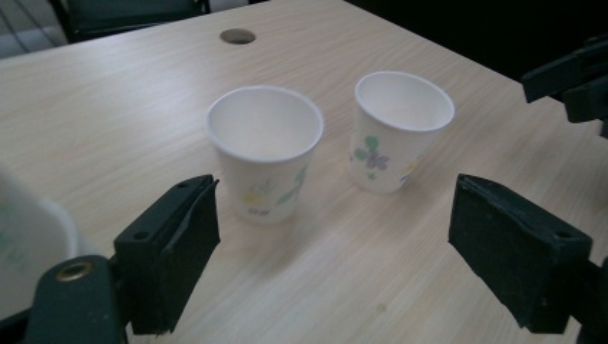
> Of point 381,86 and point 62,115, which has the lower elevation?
point 62,115
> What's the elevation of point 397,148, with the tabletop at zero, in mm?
57
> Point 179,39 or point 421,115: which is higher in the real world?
point 421,115
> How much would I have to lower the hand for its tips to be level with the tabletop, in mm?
117
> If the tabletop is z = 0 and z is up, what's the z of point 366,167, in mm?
26
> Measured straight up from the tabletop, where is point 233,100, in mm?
75
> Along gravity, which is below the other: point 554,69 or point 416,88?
point 416,88
